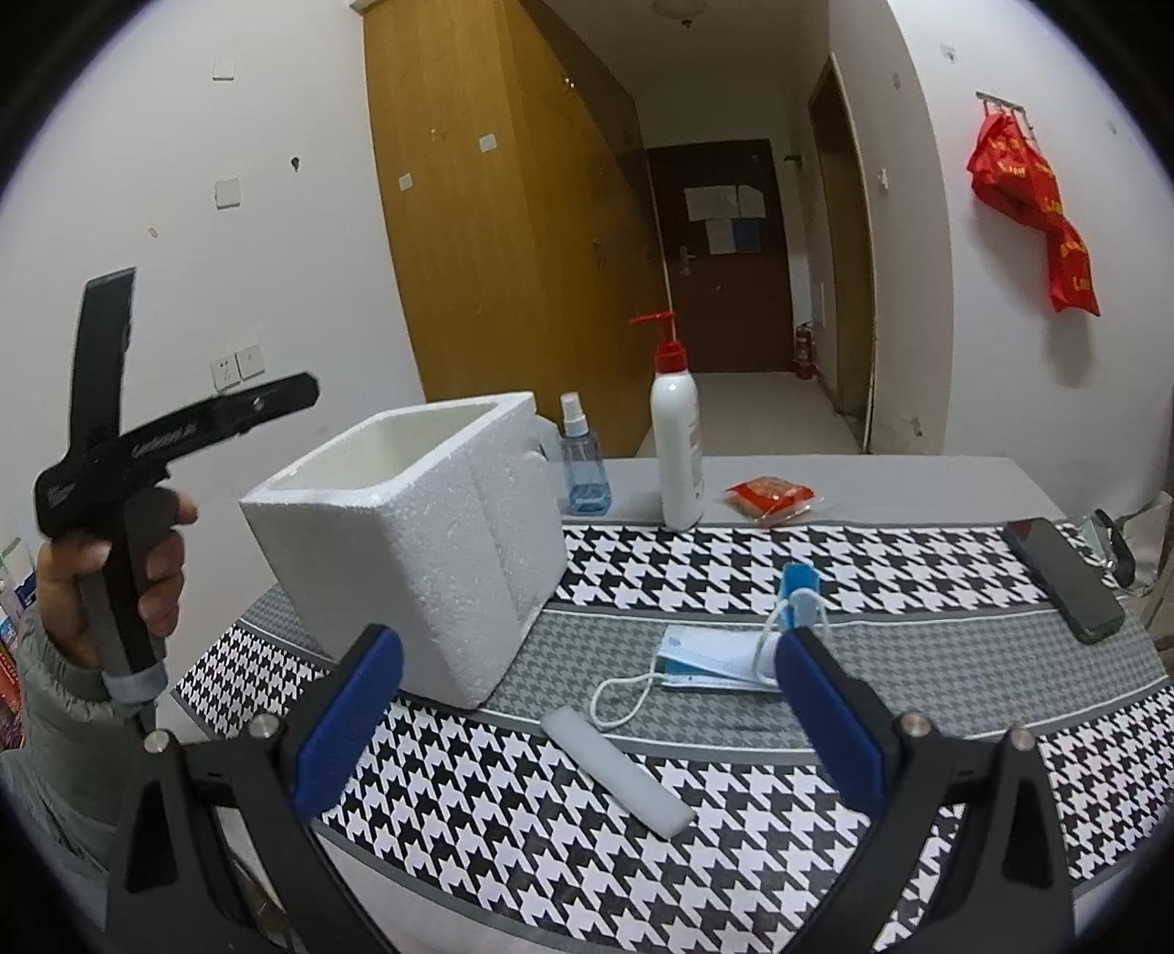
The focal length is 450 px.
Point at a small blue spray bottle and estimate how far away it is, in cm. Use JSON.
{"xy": [584, 470], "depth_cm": 46.4}
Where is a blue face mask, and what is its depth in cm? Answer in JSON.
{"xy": [705, 661], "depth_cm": 26.5}
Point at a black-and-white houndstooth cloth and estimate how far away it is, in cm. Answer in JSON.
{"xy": [514, 845], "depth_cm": 18.5}
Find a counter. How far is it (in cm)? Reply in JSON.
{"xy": [881, 478], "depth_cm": 43.7}
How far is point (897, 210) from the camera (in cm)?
107.2
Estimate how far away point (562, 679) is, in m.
0.292
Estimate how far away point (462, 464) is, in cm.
25.3
